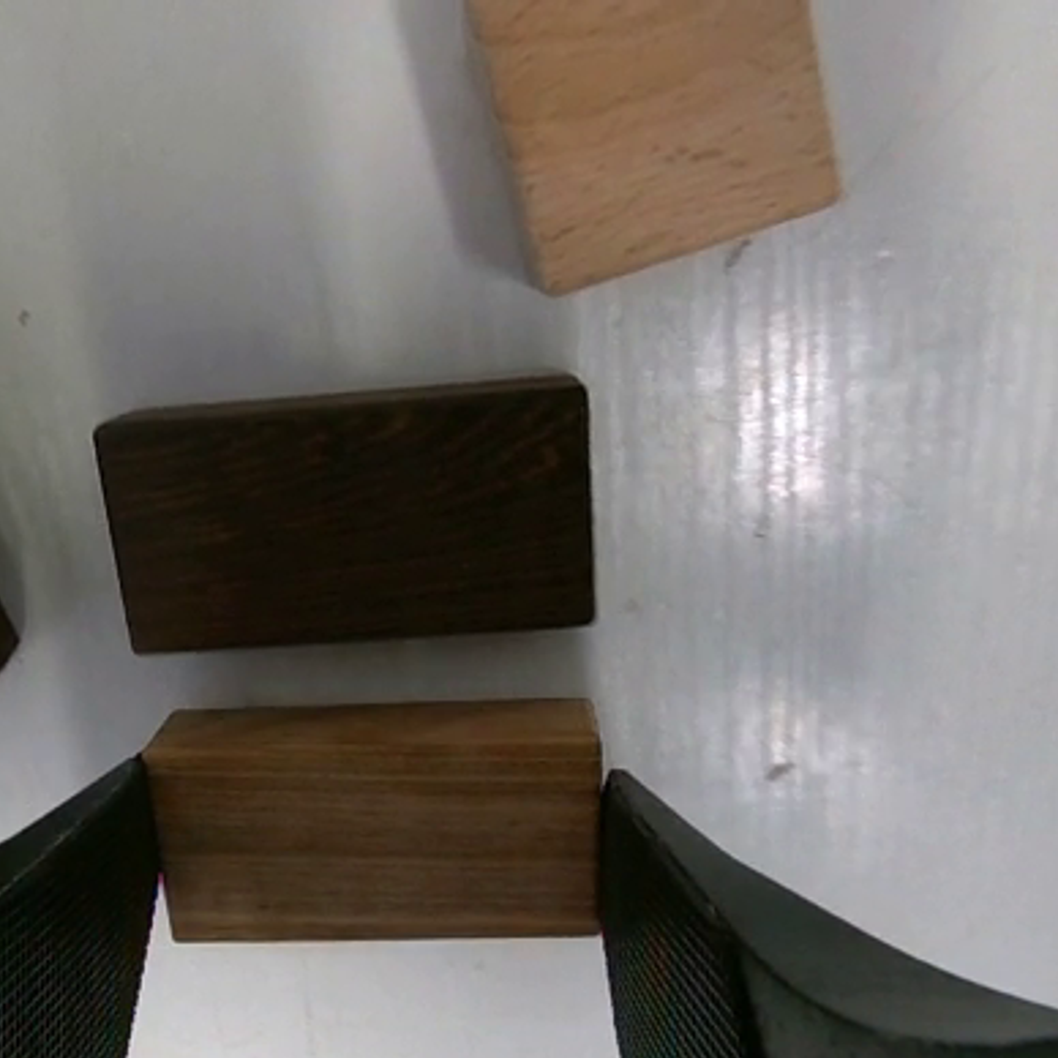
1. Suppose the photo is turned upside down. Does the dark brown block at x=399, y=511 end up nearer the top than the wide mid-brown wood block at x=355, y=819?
no
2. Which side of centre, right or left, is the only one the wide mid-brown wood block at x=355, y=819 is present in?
left
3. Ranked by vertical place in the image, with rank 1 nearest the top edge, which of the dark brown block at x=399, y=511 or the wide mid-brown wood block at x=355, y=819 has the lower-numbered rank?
the dark brown block
